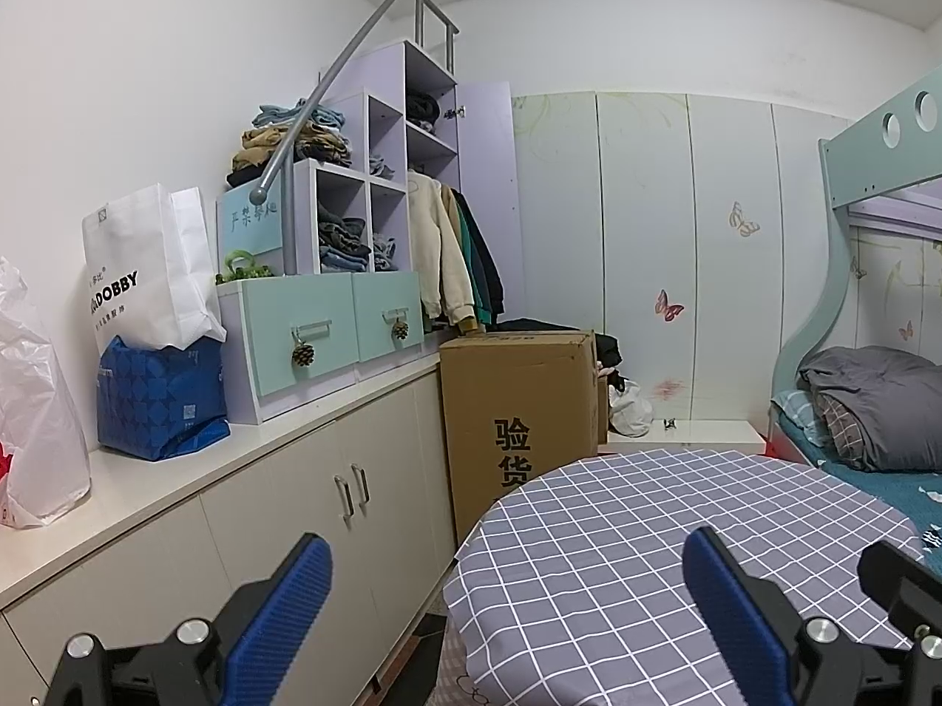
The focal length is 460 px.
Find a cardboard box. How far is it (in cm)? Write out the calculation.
Pixel: (520, 394)
Endpoints: (446, 440), (597, 427)
Size in the image = √((597 − 446)² + (440 − 427)²) = 152 px
Actual size ≈ 47.0 cm
Depth = focal length × actual size / size in the image = 460 × 47.0 / 152 = 142.2 cm
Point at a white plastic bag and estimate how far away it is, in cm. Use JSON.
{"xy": [154, 297], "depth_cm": 60.7}
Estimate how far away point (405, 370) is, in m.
1.30
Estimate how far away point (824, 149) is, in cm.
137.5
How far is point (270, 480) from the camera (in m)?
0.73
